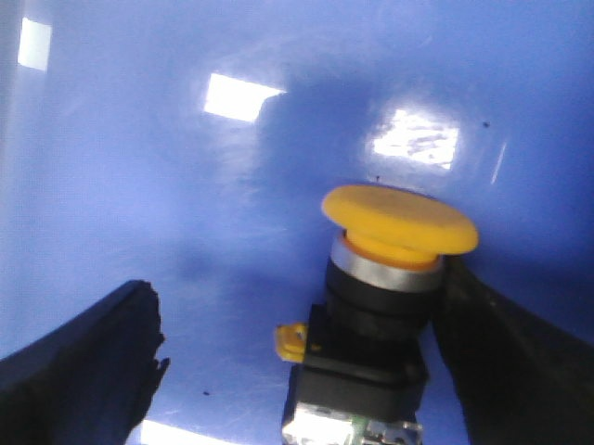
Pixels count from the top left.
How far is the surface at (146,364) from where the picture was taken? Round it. 11cm
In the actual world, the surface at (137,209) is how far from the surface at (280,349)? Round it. 6cm
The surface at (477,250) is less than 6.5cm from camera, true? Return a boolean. false
